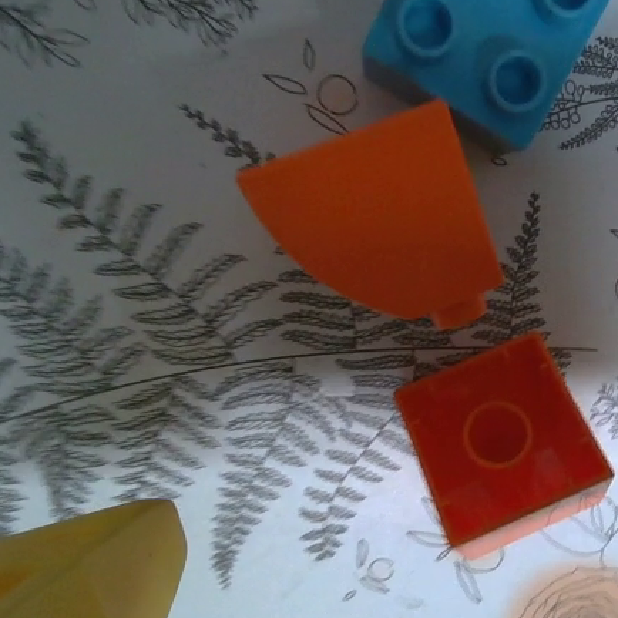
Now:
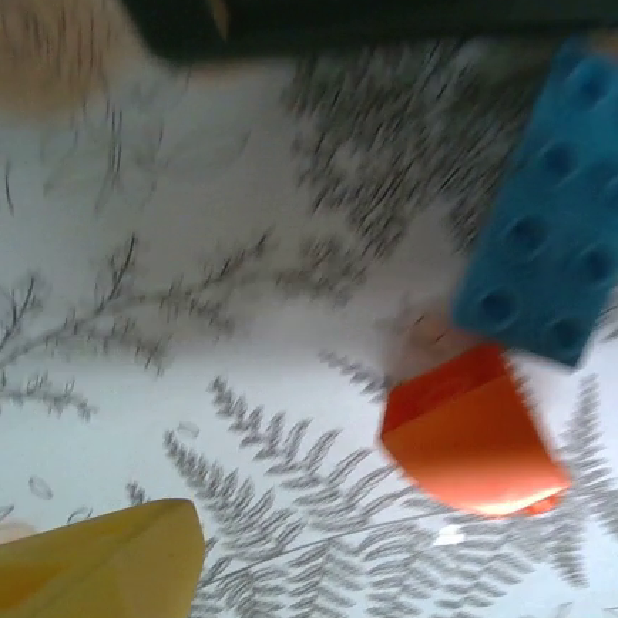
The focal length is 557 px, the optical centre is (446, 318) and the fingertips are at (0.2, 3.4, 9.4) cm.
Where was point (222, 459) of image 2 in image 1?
[29, 244]
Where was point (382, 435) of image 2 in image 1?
[250, 185]
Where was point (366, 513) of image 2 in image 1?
[230, 344]
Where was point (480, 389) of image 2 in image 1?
[398, 118]
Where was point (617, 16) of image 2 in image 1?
out of view
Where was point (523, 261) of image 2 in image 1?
out of view
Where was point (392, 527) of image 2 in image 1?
[262, 367]
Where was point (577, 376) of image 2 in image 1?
[520, 195]
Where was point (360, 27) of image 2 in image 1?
out of view
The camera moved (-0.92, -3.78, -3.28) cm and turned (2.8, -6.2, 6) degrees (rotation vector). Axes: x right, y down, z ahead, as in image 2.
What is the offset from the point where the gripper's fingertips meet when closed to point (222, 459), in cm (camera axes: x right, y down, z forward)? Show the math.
Match in image 1: (29, 244)
Lens distortion: small
With the camera's turn undone = (29, 244) rotated by (-2.8, 6.2, -6) degrees = (114, 313)
Parallax in y = 313 - 459 = -146 px
Pixels from centre = 313 - 318 = -5 px
Depth = (focal length * move down - pixels from centre * move ahead) / parallax = (557 * (-3.78) - (-5) * (-3.28)) / (-146) = (-2105.46 - 16.4) / (-146) = -2121.86 / (-146) = 14.5 cm
Right of the camera = (x - centre x) * depth / focal length = (222 - 446) * 14.5 / 557 = -5.8 cm
Down from the camera = (y - centre y) * depth / focal length = (459 - 318) * 14.5 / 557 = 3.7 cm
From the fingertips = (right, down, depth) - fingertips = (-5.8, 3.7, 14.5) - (0.2, 3.4, 9.4) = (-6.0, 0.3, 5.1) cm
Would the fingertips close on that exact spot? no
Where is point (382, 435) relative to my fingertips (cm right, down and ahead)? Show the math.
Match in image 1: (250, 185)
Lens distortion: small
With the camera's turn undone = (250, 185) rotated by (-2.8, 6.2, -6) degrees = (306, 234)
Parallax in y = 234 - 435 = -201 px
Pixels from centre = 234 - 318 = -84 px
Depth = (focal length * move down - pixels from centre * move ahead) / parallax = (557 * (-3.78) - (-84) * (-3.28)) / (-201) = (-2105.46 - 275.52) / (-201) = -2380.98 / (-201) = 11.8 cm
Right of the camera = (x - centre x) * depth / focal length = (382 - 446) * 11.8 / 557 = -1.4 cm
Down from the camera = (y - centre y) * depth / focal length = (435 - 318) * 11.8 / 557 = 2.5 cm
From the fingertips = (right, down, depth) - fingertips = (-1.4, 2.5, 11.8) - (0.2, 3.4, 9.4) = (-1.6, -0.9, 2.4) cm
Would the fingertips close on that exact spot? no
